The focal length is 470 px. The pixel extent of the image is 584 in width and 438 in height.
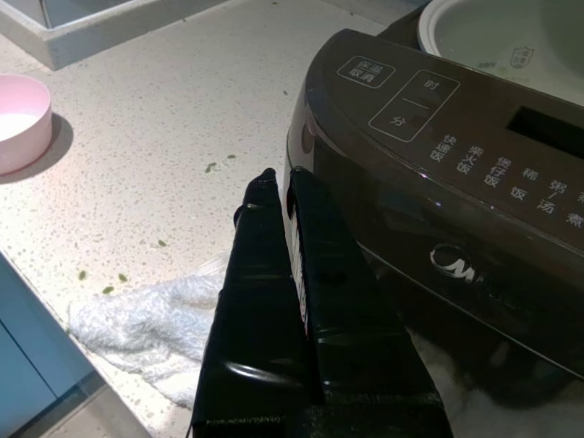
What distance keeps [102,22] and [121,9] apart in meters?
0.03

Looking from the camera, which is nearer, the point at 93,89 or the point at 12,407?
the point at 93,89

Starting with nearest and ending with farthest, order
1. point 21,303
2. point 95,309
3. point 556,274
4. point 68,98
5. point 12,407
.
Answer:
point 556,274
point 95,309
point 68,98
point 21,303
point 12,407

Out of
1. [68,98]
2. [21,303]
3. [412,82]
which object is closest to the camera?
[412,82]

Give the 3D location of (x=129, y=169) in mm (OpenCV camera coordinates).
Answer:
(-157, -47, 437)

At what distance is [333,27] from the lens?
0.68 meters

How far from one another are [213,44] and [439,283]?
53.2 cm

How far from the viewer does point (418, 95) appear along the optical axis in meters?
0.20

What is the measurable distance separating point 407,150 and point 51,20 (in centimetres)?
51.7

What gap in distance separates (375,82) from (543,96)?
0.217 feet

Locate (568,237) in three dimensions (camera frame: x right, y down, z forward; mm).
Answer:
(86, 6, 153)

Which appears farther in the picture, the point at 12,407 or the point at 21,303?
the point at 12,407

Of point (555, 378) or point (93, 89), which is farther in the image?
point (93, 89)

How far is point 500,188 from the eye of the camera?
0.539 ft

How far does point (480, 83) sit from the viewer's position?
0.20 metres

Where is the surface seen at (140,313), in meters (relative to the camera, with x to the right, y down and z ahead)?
(-0.099, 0.061, 0.296)

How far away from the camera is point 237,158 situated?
461 millimetres

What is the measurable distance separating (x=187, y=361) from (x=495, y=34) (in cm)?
34.3

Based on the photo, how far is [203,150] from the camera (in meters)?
0.47

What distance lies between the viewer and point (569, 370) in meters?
0.16

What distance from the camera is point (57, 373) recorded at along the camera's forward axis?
3.079 feet

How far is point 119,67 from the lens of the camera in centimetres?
55.8

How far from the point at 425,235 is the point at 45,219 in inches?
13.34
